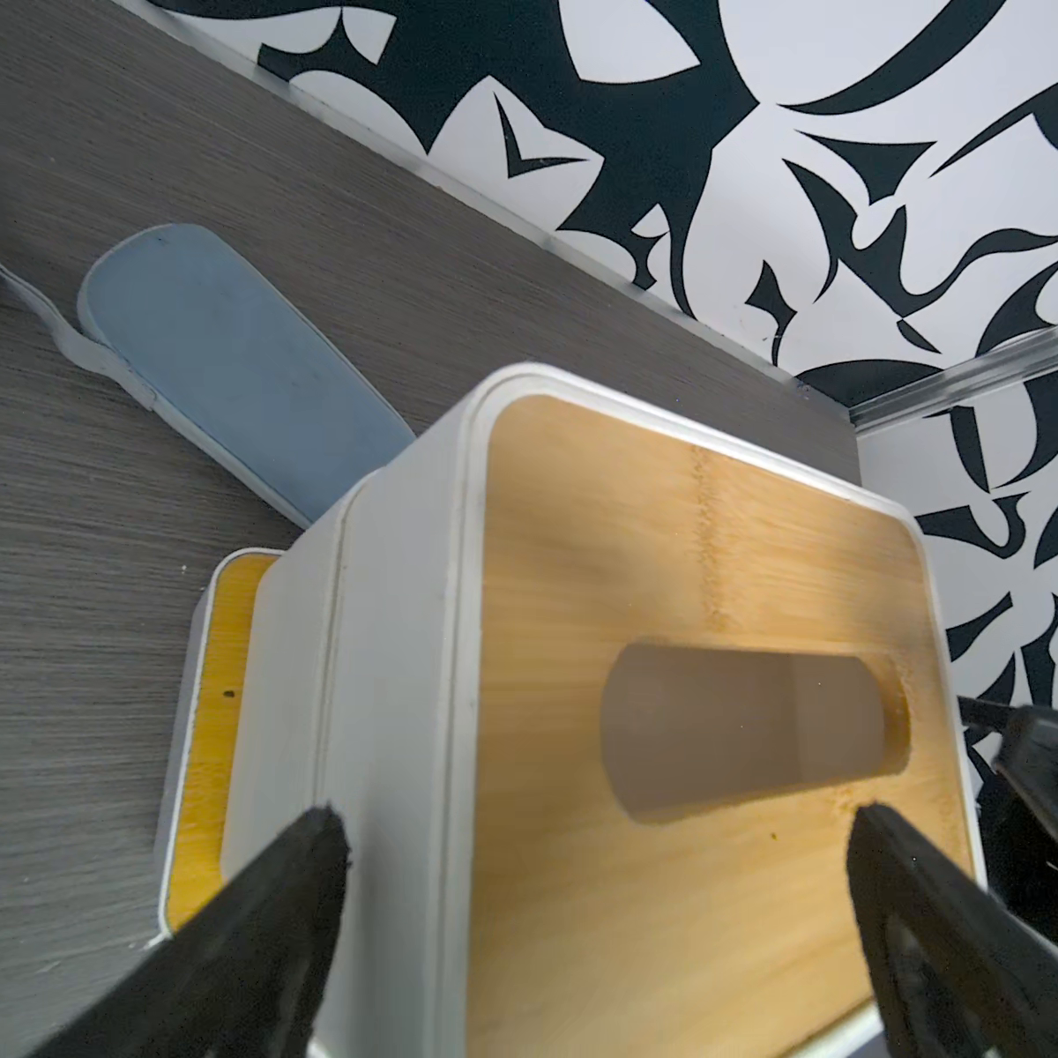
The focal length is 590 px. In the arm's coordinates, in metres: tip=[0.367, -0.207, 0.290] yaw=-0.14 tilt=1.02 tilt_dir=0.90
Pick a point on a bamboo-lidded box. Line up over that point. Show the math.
Bamboo-lidded box: pixel (598, 651)
Where the gripper would land: (586, 843)
Error right in the image ≈ 0.002 m
Error up in the image ≈ 0.029 m
Image right, in the arm's axes = (cos(yaw), sin(yaw)) = (cos(-0.14), sin(-0.14)) = (0.990, -0.140)
Image up, in the arm's axes = (-sin(yaw), cos(yaw)) = (0.140, 0.990)
Move = error right * image right + error up * image up = 0.002 * (0.990, -0.140) + 0.029 * (0.140, 0.990) = (0.006, 0.028) m
Target = tip + move = (0.367, -0.207) + (0.006, 0.028) = (0.373, -0.179) m
Length of the move = sqrt(0.006^2 + 0.028^2) = 0.029 m
Lined up to begin with (within 0.02 m)? 0.029 >= 0.02, so no
